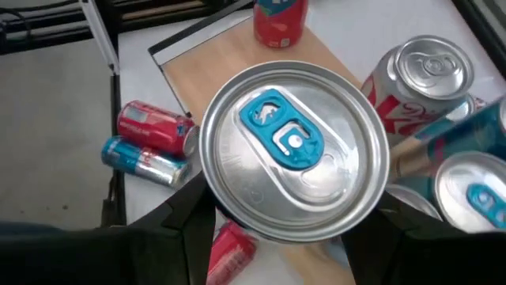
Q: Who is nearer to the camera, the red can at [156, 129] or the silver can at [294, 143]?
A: That would be the silver can.
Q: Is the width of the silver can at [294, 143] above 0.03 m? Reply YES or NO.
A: YES
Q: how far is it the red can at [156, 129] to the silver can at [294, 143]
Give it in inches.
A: Around 14.2 in.
